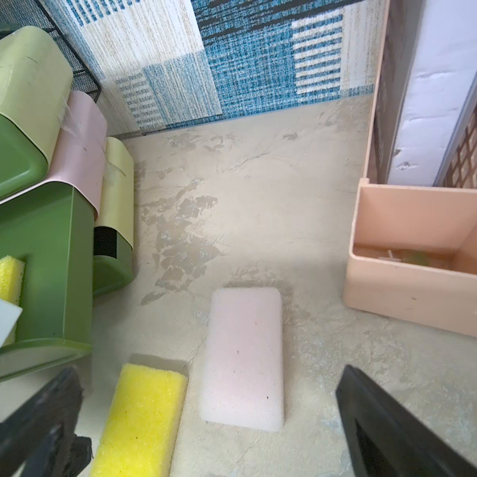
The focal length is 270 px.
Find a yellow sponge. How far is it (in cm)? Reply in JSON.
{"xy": [137, 443], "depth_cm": 24.0}
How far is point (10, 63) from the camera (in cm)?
27.0
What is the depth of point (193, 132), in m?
0.52
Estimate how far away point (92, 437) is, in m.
0.28
